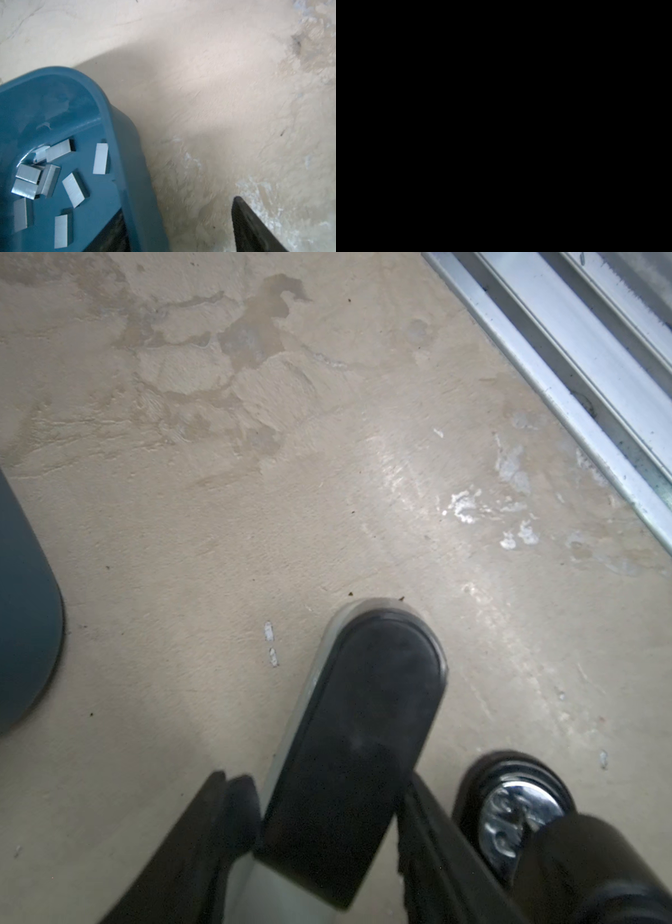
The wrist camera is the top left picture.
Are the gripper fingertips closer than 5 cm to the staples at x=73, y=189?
No.
